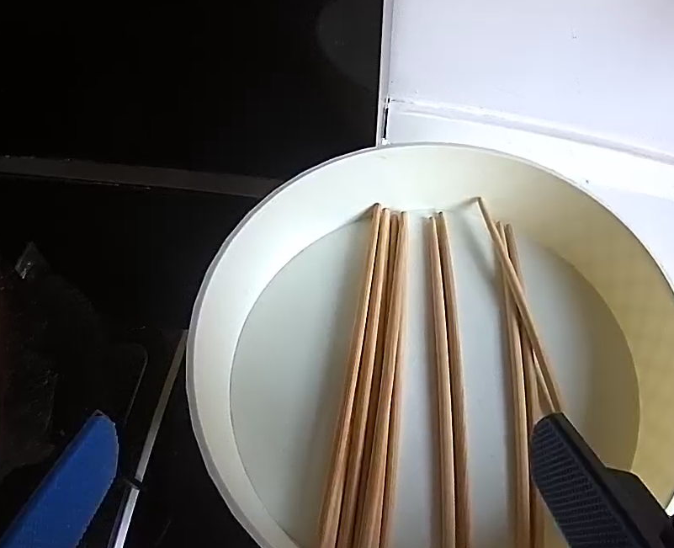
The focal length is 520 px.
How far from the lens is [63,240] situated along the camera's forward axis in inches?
15.21

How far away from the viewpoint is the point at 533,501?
0.251 m

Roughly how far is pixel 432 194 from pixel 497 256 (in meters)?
0.063

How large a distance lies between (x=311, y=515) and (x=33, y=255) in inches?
9.79

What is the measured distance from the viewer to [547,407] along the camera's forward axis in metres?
0.284

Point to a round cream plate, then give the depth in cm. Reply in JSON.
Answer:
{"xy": [215, 315], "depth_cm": 27.8}

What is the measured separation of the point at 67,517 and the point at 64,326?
248 mm

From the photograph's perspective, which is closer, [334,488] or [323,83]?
[334,488]

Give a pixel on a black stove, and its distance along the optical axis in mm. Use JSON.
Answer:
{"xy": [128, 255], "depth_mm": 378}

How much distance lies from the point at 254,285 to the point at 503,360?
16.1 cm

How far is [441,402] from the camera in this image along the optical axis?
0.285 meters

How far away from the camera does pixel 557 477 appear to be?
0.094 meters

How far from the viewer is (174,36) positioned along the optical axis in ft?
1.009

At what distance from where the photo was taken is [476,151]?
328 mm

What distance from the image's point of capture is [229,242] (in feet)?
0.927

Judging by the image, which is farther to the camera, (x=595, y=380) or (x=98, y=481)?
(x=595, y=380)

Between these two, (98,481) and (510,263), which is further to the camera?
(510,263)

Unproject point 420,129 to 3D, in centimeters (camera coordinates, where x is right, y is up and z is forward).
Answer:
(7.1, 12.3, 42.6)

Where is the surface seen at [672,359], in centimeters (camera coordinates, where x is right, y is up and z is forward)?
(20.2, -5.1, 26.1)
